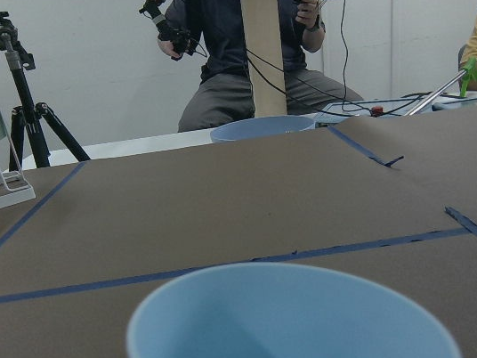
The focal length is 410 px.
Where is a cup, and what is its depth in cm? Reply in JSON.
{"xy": [271, 344], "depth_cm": 15.0}
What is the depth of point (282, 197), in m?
0.42
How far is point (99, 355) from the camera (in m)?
0.23
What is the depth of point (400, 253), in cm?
29.0
